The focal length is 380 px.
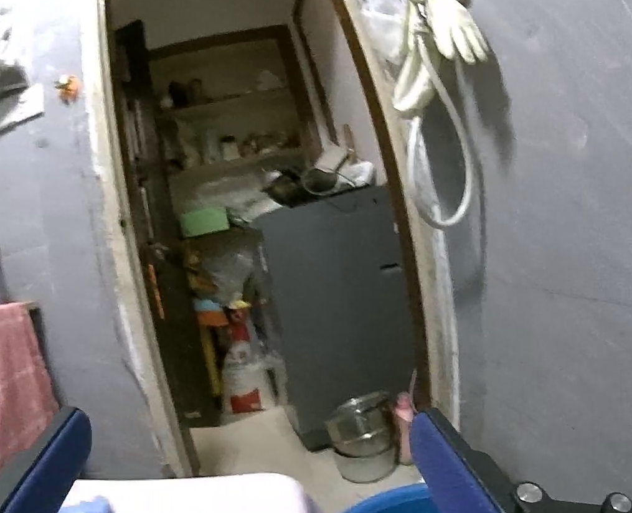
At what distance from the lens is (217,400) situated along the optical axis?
5.501 ft

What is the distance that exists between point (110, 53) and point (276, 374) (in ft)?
4.666

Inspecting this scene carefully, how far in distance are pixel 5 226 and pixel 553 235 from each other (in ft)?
3.899

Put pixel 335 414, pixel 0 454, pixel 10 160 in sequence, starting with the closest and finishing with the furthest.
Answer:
pixel 0 454, pixel 10 160, pixel 335 414

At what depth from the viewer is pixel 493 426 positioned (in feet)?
2.888

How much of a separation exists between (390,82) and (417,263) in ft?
1.508

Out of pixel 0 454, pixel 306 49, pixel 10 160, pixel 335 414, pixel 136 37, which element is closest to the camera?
pixel 0 454

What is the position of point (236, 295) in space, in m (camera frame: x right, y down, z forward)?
(-0.419, 0.204, 1.982)

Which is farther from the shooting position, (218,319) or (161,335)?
(218,319)

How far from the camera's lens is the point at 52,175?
72.7 centimetres

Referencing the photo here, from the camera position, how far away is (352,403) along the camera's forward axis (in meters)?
1.152

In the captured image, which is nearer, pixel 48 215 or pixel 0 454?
pixel 0 454

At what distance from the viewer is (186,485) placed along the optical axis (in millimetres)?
372

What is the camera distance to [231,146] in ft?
6.866

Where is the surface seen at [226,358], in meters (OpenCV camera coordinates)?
(-0.411, 0.475, 1.700)

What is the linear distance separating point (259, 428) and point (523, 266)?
1.250m

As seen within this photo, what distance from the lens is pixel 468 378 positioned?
3.016 ft

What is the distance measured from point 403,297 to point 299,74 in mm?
1476

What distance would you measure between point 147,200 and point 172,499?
1.449 m

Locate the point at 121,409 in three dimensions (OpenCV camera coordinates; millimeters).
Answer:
(-447, 354, 756)

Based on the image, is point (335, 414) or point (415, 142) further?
point (335, 414)

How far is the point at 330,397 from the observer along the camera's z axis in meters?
1.235

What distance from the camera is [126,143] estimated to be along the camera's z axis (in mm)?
884
